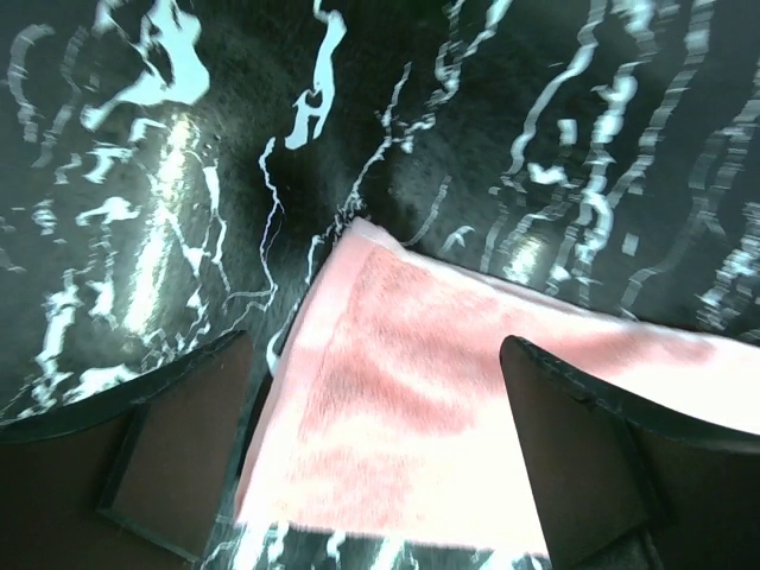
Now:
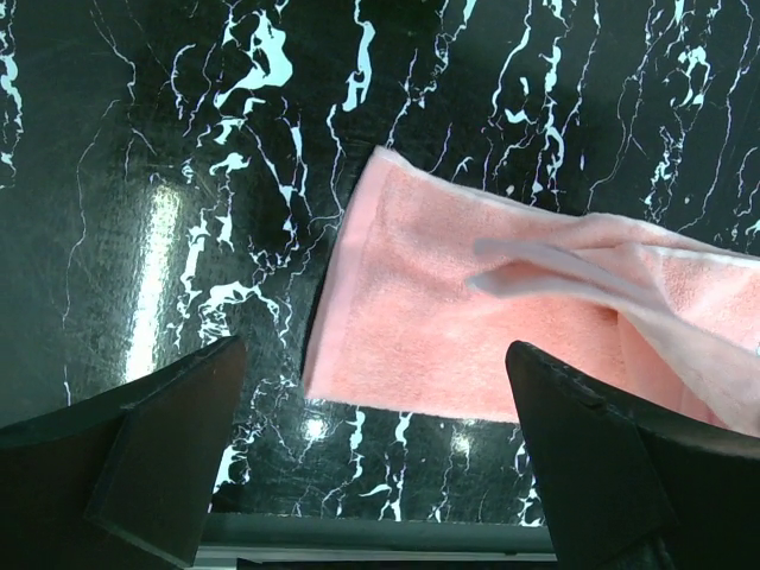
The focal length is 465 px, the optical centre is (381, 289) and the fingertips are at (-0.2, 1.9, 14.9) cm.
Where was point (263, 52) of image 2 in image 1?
[162, 50]
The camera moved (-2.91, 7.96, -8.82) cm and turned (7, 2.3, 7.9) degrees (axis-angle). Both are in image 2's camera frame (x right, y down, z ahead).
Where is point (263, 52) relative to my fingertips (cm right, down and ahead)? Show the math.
Same point in image 1: (162, 50)
Lens distortion: small
Without the rotation = (162, 50) rotated by (-7, -2.3, -7.9) degrees = (124, 146)
Disparity in x = 124 - 263 = -139 px
Pixels from centre = 124 - 381 = -257 px
Depth = (focal length * move right - pixels from centre * move ahead) / disparity = (465 * (-2.91) - (-257) * (-8.82)) / (-139) = (-1353.15 - 2266.74) / (-139) = -3619.89 / (-139) = 26.0 cm
Right of the camera ≈ -6.7 cm
Down from the camera ≈ -13.4 cm
From the fingertips = (right, down, depth) - fingertips = (-6.7, -13.4, 26.0) - (-0.2, 1.9, 14.9) = (-6.5, -15.3, 11.1) cm
If I closed now, would that point be between the fingertips? no
